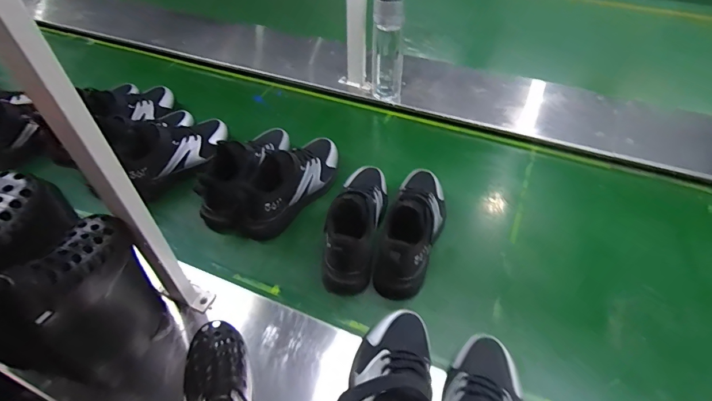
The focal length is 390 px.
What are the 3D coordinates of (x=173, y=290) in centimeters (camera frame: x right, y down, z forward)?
(-26.1, 12.9, 55.7)

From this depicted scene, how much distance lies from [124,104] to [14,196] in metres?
0.527

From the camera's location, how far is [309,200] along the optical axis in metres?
0.755

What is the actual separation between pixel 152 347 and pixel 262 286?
17.6cm

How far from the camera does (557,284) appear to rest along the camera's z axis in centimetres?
64.3

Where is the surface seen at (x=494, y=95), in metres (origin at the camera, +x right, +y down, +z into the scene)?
(0.398, -0.301, 1.116)

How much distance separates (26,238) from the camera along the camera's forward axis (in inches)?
15.33

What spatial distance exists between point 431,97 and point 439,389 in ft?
2.639

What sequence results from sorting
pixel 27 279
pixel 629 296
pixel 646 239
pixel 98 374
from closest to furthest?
pixel 27 279, pixel 98 374, pixel 629 296, pixel 646 239

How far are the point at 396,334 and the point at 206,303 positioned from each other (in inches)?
11.53

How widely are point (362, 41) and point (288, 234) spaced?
51.6 cm

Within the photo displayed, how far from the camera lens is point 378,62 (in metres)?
0.914

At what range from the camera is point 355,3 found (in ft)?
2.889

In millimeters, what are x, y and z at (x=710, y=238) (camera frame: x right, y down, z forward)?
(658, 70, 722)

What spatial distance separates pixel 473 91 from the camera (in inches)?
43.75

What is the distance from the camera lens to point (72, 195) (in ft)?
2.542

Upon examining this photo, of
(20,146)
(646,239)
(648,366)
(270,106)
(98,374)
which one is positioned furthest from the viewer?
(270,106)

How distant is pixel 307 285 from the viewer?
2.135 feet

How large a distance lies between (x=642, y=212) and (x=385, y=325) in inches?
23.21

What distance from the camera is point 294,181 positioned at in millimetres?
696

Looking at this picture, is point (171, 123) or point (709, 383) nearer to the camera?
point (709, 383)

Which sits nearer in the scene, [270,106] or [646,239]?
[646,239]

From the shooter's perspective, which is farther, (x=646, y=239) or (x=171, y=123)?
(x=171, y=123)
